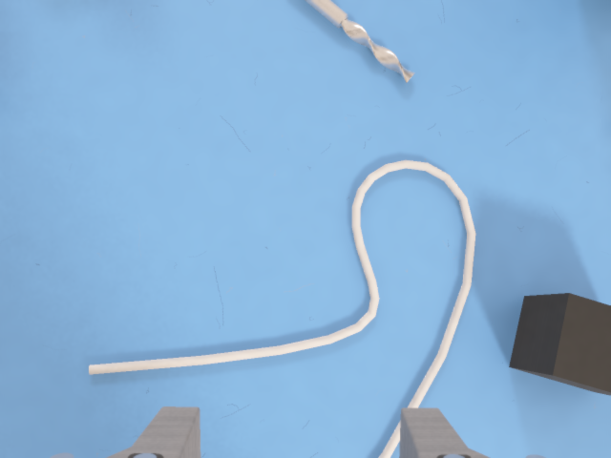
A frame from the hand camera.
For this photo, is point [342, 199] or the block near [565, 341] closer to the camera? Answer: The block near [565, 341].
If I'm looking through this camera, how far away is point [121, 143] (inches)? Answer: 9.8in.
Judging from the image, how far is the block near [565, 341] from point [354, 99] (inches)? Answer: 5.3in.
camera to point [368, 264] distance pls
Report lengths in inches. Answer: 9.8in.
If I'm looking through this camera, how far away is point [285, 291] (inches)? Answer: 9.7in.
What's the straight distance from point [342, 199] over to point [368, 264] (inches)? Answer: 1.2in.
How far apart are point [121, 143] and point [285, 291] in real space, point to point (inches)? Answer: 3.8in.
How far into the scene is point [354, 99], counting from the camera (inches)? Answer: 10.4in.
